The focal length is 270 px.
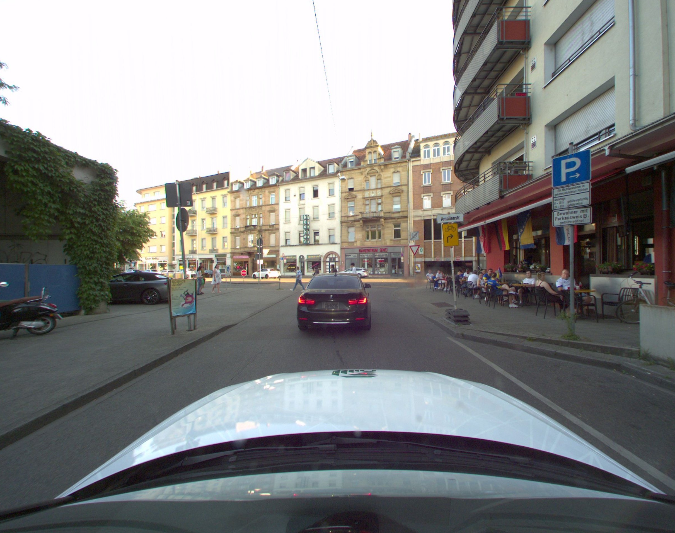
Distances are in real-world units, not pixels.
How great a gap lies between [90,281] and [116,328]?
11.1ft

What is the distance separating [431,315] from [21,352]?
919 cm

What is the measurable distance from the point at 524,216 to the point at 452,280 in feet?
19.9

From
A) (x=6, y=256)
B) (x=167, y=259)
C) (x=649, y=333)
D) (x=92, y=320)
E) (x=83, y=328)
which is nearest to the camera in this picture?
(x=649, y=333)

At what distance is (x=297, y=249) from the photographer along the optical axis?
1825 inches

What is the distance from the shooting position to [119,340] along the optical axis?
19.4 ft

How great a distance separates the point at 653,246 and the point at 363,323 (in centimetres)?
695

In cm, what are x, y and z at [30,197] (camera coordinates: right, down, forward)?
(-979, -218, 917)

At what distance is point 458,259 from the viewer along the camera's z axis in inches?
1397

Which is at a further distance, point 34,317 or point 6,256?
point 6,256

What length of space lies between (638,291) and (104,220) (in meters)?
15.4

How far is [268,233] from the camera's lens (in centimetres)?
4892

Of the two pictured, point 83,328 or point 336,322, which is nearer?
point 336,322

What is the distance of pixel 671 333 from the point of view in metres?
3.75

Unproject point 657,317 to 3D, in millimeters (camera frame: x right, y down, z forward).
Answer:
(4951, 775, 3929)

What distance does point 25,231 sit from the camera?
7732 millimetres

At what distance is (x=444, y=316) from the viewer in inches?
306

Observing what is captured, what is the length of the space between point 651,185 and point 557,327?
13.0 feet

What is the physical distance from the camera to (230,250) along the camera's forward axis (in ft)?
173

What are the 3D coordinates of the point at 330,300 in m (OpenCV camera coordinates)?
(-0.14, 0.74, 6.00)

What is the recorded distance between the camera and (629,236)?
7203 mm

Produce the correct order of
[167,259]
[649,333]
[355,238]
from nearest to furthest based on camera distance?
[649,333]
[355,238]
[167,259]

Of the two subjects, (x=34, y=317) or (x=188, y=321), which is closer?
(x=34, y=317)
